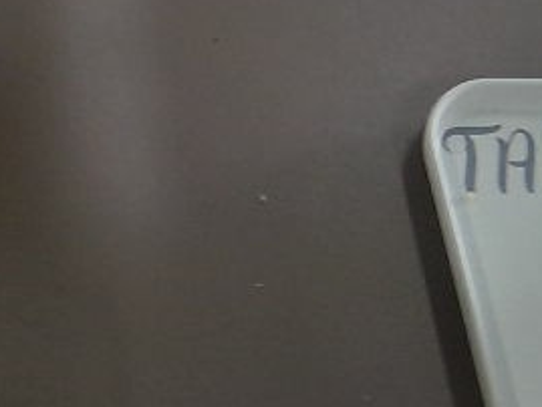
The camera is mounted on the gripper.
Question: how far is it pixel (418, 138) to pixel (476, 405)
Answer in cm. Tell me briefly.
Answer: Approximately 11.0 cm.

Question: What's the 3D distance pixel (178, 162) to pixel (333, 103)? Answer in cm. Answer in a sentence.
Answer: I get 7.2 cm.

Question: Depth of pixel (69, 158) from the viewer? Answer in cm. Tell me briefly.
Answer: 36.0 cm.

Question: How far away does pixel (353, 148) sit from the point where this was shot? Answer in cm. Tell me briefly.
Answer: 38.7 cm.

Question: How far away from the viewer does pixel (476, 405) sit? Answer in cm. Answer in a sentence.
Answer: That's 35.2 cm.

